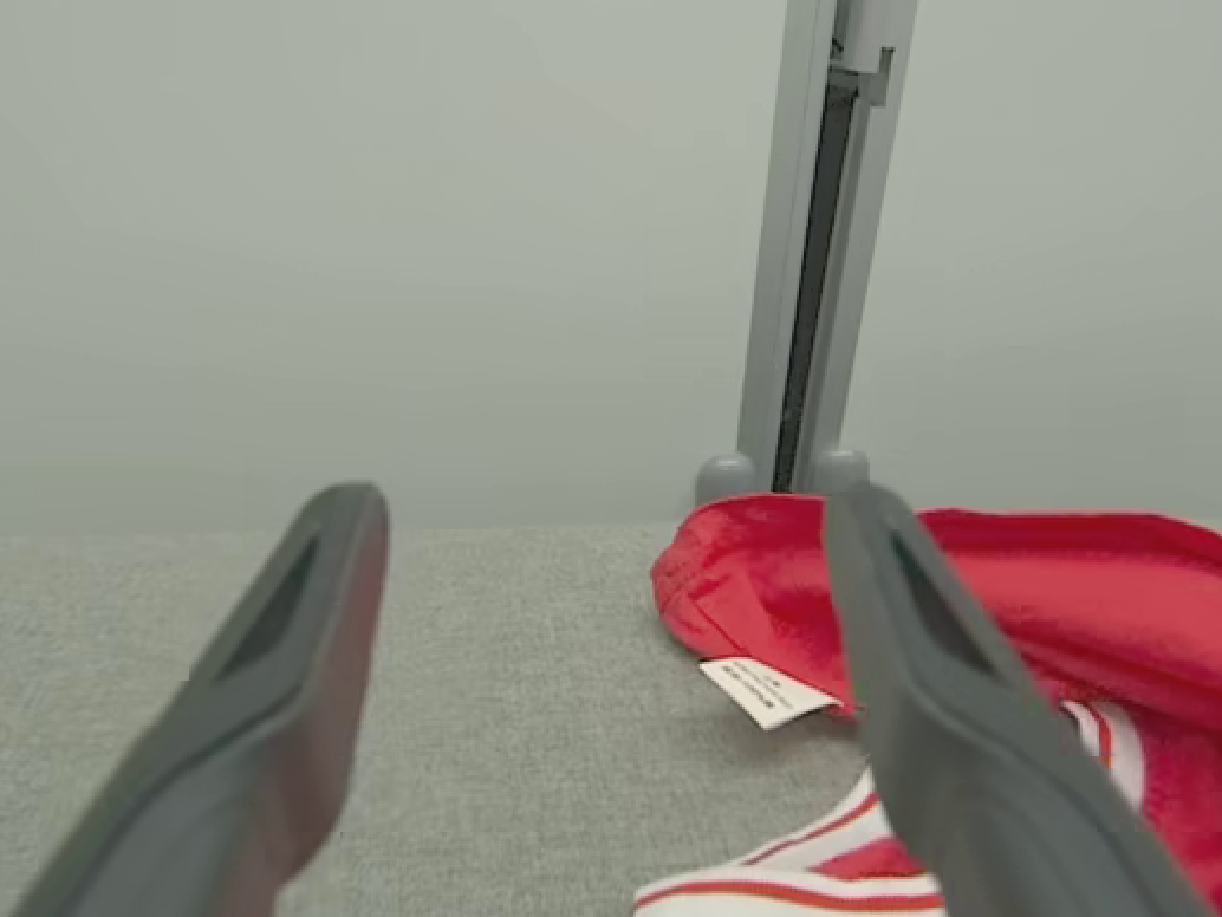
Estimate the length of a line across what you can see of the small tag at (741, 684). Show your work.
Physical size ≈ 2.9 cm
Edges: (700, 664), (801, 715)
Apparent size = √((801 - 700)² + (715 - 664)²) = 113 px
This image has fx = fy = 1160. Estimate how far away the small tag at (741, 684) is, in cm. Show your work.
Depth = focal length · physical size / apparent size = 1160 · 2.9 / 113 = 29.8 cm
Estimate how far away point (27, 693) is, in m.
0.317
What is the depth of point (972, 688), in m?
0.081
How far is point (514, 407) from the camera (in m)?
0.725
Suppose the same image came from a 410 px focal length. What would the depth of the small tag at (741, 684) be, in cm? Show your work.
Depth = focal length · physical size / apparent size = 410 · 2.9 / 113 = 10.5 cm
